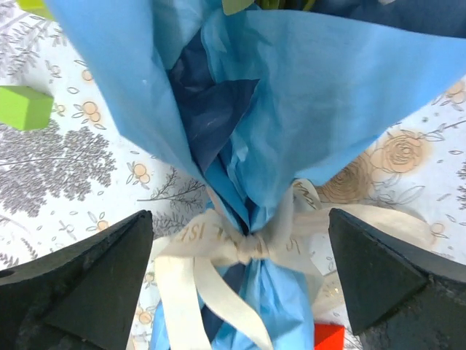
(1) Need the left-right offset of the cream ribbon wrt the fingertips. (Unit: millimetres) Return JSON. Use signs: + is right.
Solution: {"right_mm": -16}
